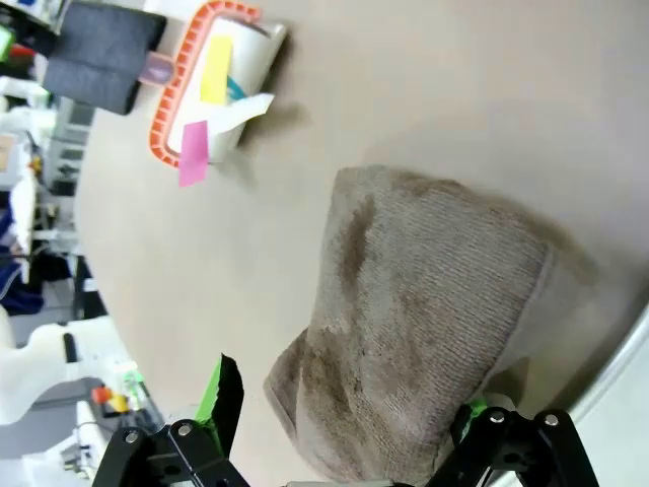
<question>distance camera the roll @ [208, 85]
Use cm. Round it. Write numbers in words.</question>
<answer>Twenty-three centimetres.</answer>
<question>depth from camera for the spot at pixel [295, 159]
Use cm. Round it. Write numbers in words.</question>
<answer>Twenty-six centimetres.</answer>
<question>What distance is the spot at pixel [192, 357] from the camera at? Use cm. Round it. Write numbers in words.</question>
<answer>Thirty-four centimetres.</answer>
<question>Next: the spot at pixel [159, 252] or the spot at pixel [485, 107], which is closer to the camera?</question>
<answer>The spot at pixel [485, 107].</answer>
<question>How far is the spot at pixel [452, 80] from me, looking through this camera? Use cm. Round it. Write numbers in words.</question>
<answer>Eighteen centimetres.</answer>
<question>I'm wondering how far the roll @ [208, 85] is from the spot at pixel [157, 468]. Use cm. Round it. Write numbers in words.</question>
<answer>Twenty-three centimetres.</answer>
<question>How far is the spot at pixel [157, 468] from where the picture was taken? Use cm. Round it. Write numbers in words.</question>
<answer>Nine centimetres.</answer>
